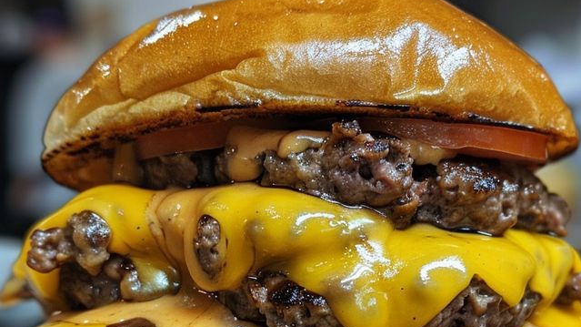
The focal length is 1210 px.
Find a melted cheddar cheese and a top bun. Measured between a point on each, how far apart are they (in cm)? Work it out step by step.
Melted cheddar cheese: at (315, 252), depth ≈ 22.8 cm
Top bun: at (300, 71), depth ≈ 22.9 cm
Gap across the image ≈ 3.4 cm
Depth gap = 22.9 - 22.8 = 0.1 cm
Distance = √(gap across the image² + depth gap²) = √(3.4² + 0.1²) = 3.4 cm
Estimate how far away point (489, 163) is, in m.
0.247
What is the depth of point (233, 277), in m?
0.232
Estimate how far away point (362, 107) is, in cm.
23.0
